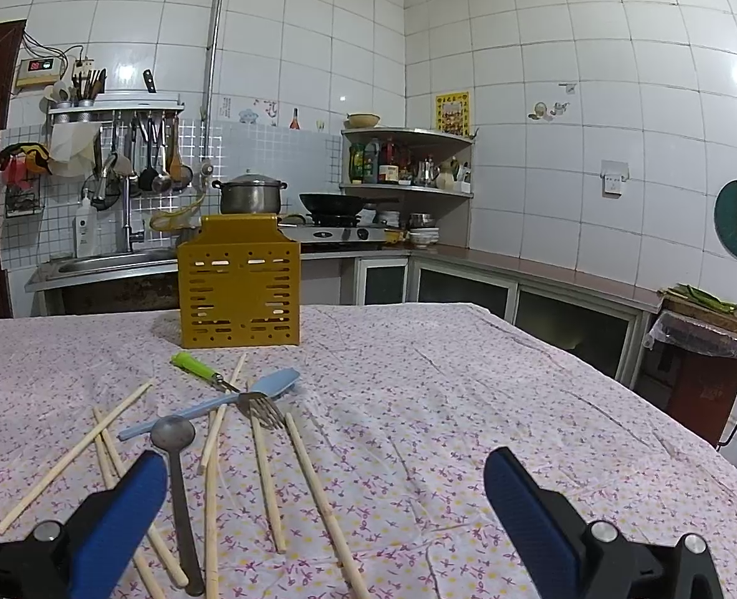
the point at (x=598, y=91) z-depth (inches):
57.1
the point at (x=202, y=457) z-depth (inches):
9.1
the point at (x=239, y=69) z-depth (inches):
61.7
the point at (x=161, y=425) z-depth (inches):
10.0
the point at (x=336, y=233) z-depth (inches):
60.3
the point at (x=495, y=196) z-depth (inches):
78.6
